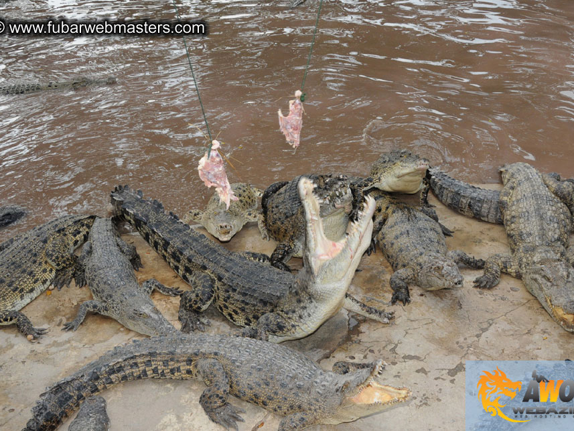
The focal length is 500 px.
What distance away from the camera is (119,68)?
398 inches

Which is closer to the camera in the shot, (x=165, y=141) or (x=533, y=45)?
(x=165, y=141)

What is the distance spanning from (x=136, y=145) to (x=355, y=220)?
5.00m

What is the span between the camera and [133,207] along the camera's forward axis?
5294mm

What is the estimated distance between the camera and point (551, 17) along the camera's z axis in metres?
11.2

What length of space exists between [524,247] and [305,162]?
3.09 metres

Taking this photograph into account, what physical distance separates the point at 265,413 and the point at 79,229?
9.96 feet

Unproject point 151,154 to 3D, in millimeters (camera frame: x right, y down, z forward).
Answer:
(-1966, -882, 7235)

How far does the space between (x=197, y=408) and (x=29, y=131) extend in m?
6.25

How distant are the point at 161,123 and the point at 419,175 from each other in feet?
14.6

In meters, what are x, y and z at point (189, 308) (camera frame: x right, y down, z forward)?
(-0.83, 0.79, 4.28)

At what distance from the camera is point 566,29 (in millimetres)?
10534

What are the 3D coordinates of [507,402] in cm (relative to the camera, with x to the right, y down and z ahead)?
(150, 127, 337)

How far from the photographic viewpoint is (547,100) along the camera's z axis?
7989 millimetres

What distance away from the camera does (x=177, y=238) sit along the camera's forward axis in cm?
480

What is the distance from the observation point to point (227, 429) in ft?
10.7

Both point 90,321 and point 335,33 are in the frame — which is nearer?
point 90,321

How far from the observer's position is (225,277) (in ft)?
14.0

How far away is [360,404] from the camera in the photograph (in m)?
3.04

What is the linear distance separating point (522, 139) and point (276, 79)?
4.26 metres

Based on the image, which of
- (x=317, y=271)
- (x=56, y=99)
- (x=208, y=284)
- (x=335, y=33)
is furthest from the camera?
(x=335, y=33)

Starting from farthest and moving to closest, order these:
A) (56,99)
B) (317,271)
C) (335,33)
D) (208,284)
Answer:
(335,33), (56,99), (208,284), (317,271)

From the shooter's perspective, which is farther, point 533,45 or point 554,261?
point 533,45
